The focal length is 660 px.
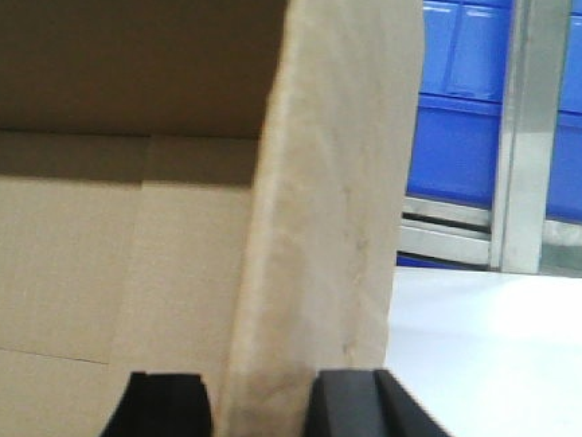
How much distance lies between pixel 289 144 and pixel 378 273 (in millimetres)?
106

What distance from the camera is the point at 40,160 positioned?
38.7cm

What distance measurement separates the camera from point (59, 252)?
0.368m

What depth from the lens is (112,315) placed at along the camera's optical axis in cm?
35.3

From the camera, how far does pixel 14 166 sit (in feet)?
1.278

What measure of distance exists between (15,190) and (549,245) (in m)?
0.776

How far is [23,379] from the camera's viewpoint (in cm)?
35.6

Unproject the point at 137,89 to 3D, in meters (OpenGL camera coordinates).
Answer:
(-0.072, 0.061, -0.315)

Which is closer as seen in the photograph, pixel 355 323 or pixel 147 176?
pixel 355 323

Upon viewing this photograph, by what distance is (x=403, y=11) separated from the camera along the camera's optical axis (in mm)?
175

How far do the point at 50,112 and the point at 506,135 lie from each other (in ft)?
1.842

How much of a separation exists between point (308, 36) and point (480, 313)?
0.704 m

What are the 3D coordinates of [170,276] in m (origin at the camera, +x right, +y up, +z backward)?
(-0.064, -0.030, -0.351)

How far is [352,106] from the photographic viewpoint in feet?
0.416

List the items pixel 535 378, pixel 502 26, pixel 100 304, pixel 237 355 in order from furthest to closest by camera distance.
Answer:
pixel 502 26 > pixel 535 378 > pixel 100 304 > pixel 237 355

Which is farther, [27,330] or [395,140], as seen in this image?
[27,330]

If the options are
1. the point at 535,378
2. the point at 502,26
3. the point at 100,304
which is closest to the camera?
the point at 100,304

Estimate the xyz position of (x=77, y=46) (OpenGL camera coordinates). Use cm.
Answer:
(-9.1, 7.3, -28.4)

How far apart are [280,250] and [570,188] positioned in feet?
3.080

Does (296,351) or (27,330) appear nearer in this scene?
(296,351)

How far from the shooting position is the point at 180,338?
0.342 metres

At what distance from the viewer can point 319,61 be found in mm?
101

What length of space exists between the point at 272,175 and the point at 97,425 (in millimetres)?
290
